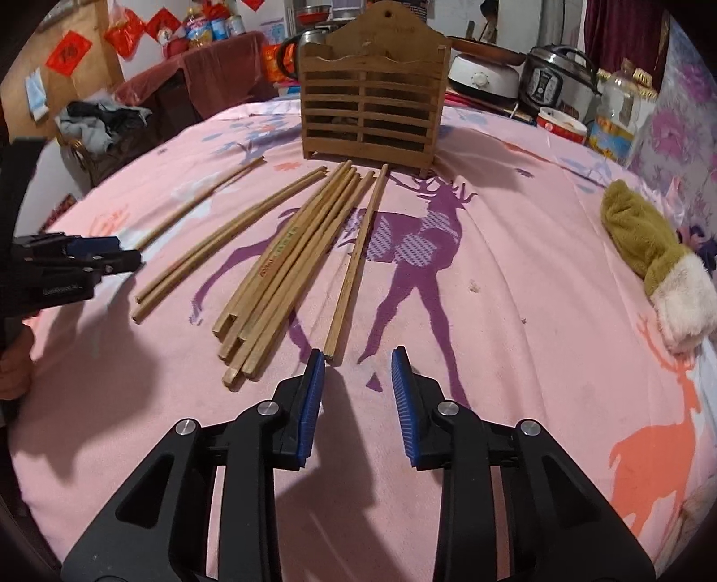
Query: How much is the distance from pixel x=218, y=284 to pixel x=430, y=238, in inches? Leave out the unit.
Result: 5.8
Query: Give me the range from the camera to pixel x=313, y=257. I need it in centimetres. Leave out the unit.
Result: 17.4
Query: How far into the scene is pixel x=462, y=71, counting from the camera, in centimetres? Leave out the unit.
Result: 58.3
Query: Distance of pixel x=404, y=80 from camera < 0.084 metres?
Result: No.
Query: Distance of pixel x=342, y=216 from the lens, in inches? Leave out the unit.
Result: 8.0
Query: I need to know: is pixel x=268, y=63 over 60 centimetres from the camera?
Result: Yes.
